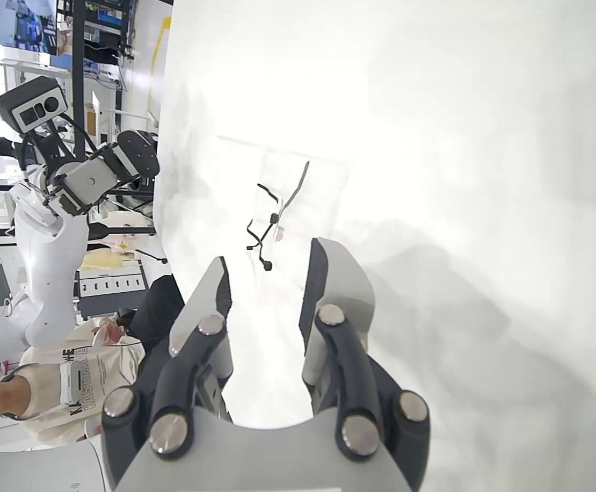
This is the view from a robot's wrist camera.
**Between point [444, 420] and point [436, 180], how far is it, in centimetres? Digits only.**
11.0

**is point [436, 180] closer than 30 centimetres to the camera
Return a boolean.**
True

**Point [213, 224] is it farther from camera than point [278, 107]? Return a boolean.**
True

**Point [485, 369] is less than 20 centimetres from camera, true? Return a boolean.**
True

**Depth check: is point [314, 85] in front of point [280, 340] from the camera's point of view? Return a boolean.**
True

